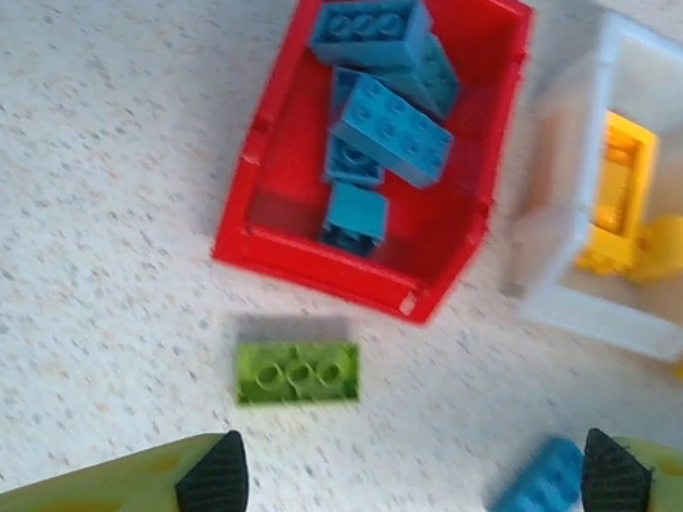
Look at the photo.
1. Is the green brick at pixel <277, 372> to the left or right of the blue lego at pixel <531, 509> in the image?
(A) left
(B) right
A
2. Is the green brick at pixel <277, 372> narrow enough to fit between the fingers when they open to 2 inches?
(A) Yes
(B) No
A
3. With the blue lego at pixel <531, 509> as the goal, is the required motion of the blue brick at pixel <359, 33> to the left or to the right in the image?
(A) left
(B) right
B
